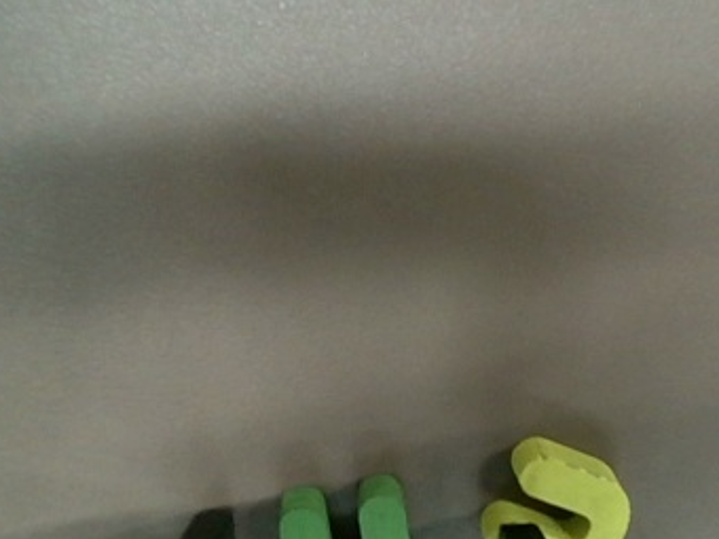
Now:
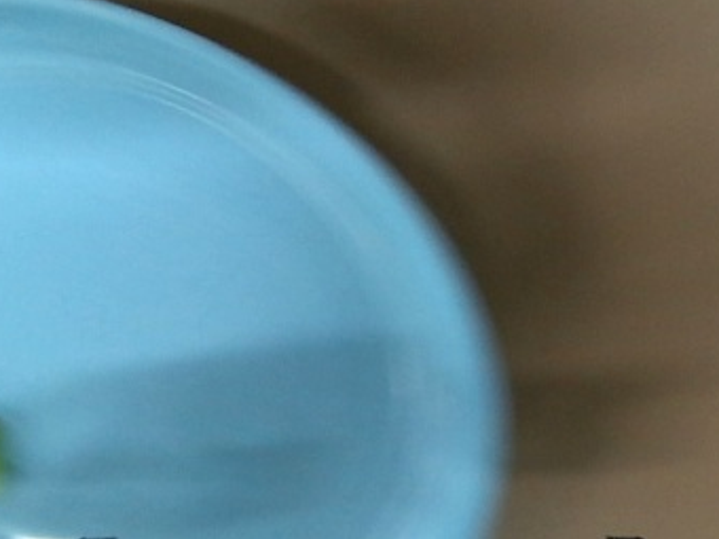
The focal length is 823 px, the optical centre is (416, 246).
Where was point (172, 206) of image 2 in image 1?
out of view
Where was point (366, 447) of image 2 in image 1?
out of view
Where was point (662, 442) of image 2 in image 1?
[211, 300]
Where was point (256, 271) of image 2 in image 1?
out of view
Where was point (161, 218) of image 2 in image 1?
out of view
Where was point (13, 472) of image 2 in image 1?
out of view
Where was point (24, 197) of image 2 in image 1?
out of view
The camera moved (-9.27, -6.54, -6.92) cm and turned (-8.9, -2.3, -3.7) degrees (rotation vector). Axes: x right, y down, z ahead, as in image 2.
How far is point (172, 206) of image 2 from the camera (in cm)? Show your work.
In image 1: out of view, so can't triangulate
Depth ~ 17.8 cm
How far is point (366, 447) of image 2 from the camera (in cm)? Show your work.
In image 1: out of view, so can't triangulate
Depth ~ 20.1 cm
